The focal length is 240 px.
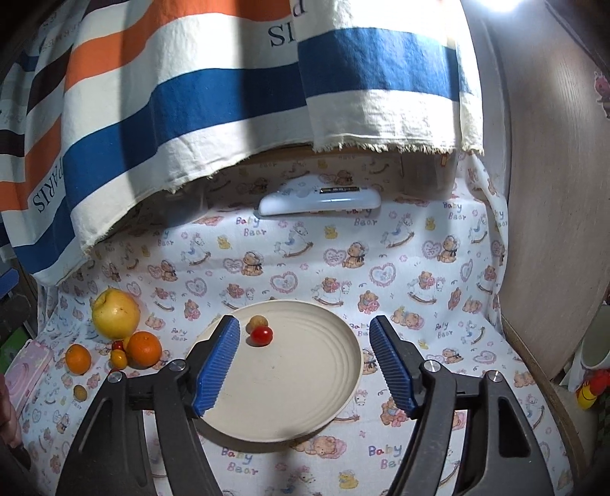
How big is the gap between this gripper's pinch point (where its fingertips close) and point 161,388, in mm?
87

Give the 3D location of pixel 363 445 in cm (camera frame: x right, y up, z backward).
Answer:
(5.1, -16.3, -15.0)

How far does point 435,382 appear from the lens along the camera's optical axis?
59 mm

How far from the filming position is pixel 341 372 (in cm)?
22.2

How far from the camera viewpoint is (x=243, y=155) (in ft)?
0.767

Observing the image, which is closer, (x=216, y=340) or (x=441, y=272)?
(x=216, y=340)

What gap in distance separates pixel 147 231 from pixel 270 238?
192 millimetres

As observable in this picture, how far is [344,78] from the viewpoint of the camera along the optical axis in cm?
15.2

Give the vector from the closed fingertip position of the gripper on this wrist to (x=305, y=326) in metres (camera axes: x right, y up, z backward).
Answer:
(0.000, -0.050, -0.157)

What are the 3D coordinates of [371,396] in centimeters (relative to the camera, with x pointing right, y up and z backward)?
(6.6, -13.8, -19.6)

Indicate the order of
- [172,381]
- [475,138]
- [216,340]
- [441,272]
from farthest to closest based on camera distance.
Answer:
1. [441,272]
2. [475,138]
3. [216,340]
4. [172,381]

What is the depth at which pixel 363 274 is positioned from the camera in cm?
30.1

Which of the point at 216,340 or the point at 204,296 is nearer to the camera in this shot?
the point at 216,340

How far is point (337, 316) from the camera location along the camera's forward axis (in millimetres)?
273

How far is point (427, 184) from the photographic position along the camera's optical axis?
0.872ft

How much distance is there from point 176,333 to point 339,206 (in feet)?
0.956

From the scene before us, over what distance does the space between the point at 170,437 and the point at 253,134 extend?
0.909 ft

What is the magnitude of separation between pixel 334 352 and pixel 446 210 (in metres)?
0.225

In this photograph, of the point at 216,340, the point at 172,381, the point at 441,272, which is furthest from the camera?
the point at 441,272

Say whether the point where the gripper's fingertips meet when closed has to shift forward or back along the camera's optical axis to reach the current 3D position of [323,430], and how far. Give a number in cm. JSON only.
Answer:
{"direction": "forward", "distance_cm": 4.1}

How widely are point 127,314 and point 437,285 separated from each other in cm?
45.3

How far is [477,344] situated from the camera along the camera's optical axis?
0.245 meters

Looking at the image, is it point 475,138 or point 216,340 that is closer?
point 216,340

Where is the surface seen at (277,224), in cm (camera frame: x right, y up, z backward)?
(-3.2, 3.8, -27.0)

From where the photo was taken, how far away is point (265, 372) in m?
0.233

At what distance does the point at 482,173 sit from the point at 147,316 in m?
0.571

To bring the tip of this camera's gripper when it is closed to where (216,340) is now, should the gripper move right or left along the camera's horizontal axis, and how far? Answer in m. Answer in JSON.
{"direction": "left", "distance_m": 0.038}
